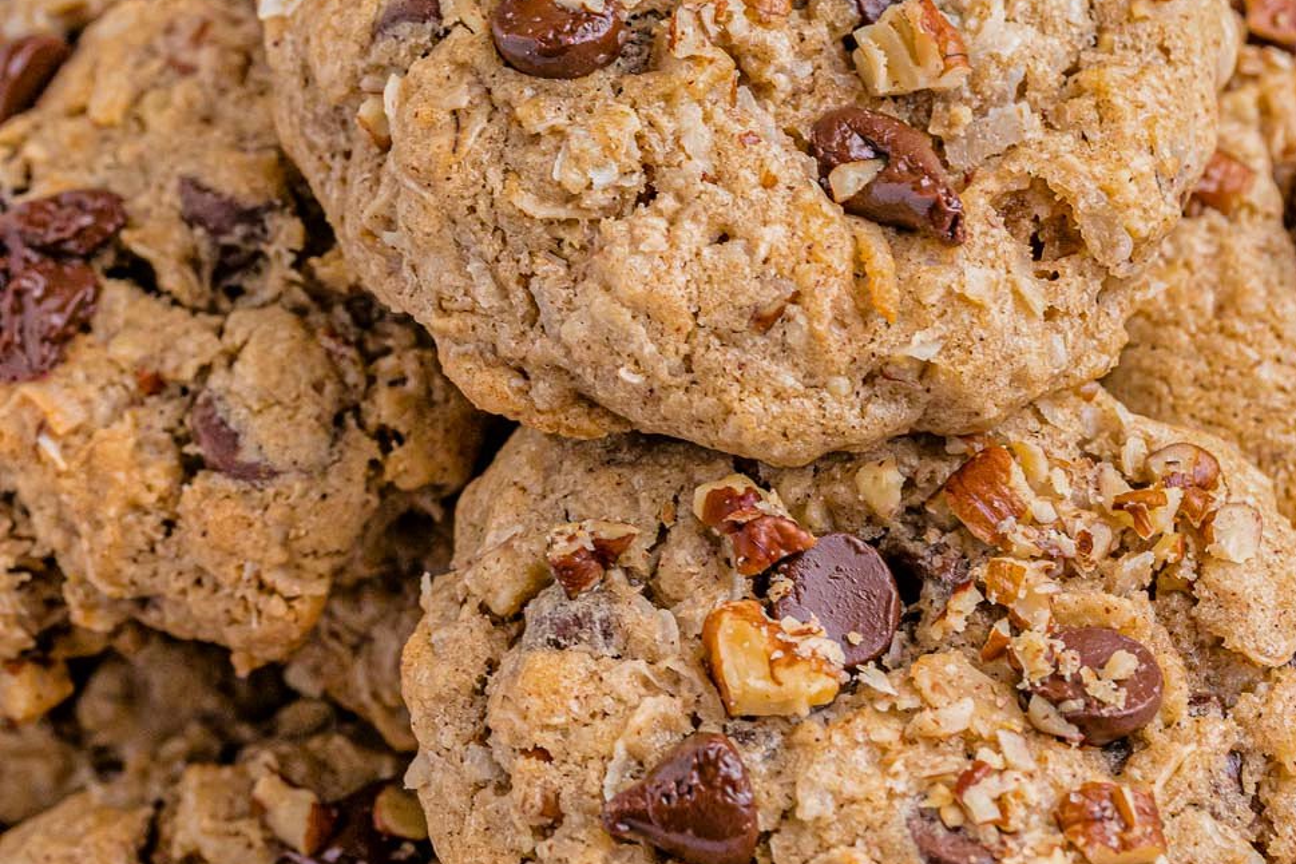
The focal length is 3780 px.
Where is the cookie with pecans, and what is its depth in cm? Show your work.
Location: (745, 84)
Edges: (273, 58), (1211, 111)
Apparent span = √((1211 - 273)² + (111 - 58)²) = 939 px
Physical span ≈ 6.7 cm
Distance from the camera = focal length · physical span / apparent span = 3780 · 6.7 / 939 = 27.0 cm
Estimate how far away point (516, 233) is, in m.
0.27
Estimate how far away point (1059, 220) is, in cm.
27.0
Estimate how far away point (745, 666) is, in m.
0.26
